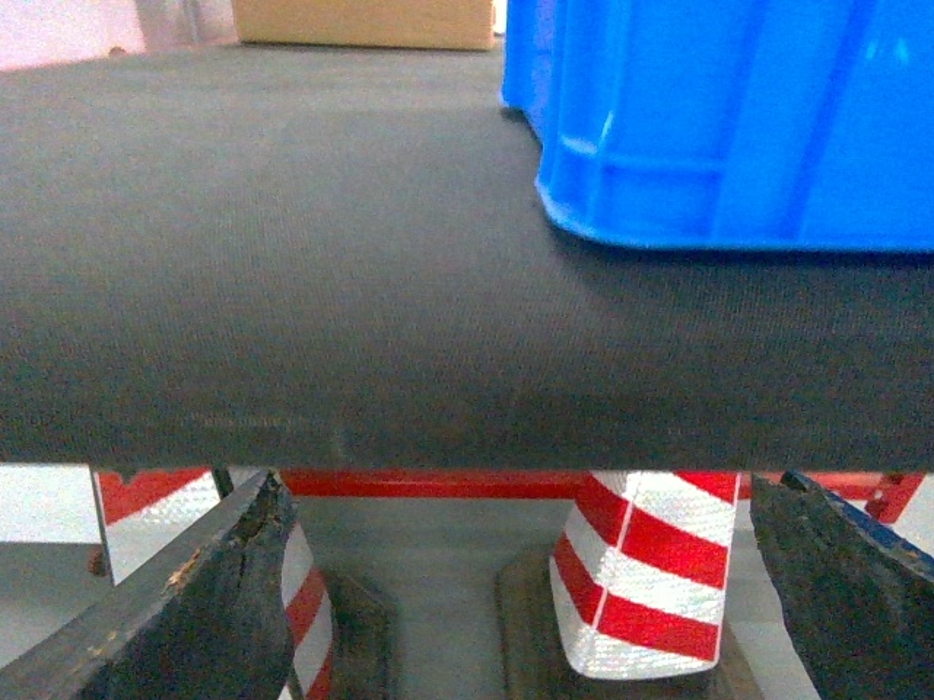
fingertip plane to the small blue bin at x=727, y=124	103mm
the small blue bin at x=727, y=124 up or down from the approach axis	Up
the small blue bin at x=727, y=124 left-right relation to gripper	Right
